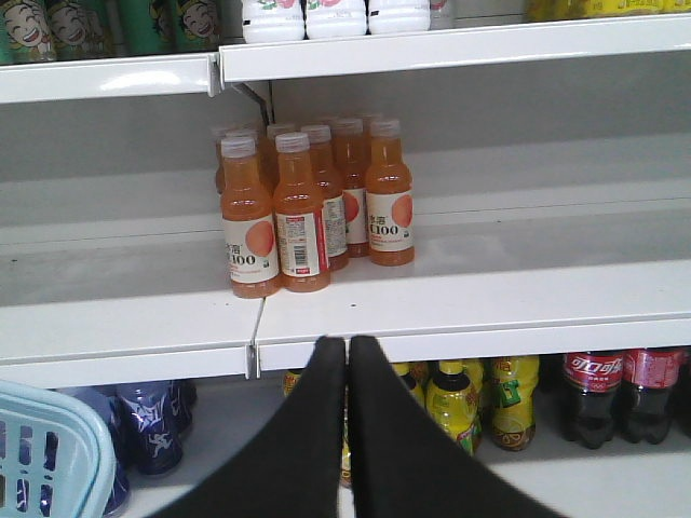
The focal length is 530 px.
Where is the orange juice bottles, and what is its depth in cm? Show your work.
Pixel: (313, 206)
Edge pixels: (292, 132), (306, 292)
Size in pixels = sqrt((306 - 292)**2 + (292 - 132)**2) = 161 px
Physical size ~ 20.0 cm
Depth = focal length * physical size / size in pixels = 530 * 20.0 / 161 = 65.8 cm
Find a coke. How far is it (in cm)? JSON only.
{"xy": [593, 379], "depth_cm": 75.2}
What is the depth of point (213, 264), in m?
0.788
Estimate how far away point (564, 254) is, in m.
0.740
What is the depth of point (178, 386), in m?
0.847
